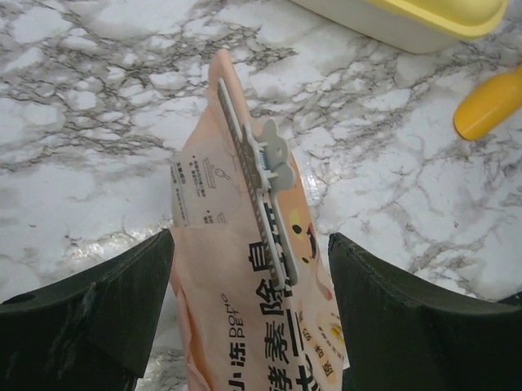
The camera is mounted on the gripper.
**I need to line up with the yellow-orange scoop. How far sideways? Measure in centimetres.**
32.1 to the right

**what's the side-to-side gap from the fingers to the pale sealing clip
Measure in centimetres.**
0.7 to the right

**Tool tip moves 65 cm along its heading. Still short of the yellow-orange scoop afterwards?**
No

**How far would my fingertips travel in a straight line to get to the bag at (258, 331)? Measure in centimetres.**
8.8

**Give the depth of the pale sealing clip relative to the camera. Measure in centimetres.**
19.5

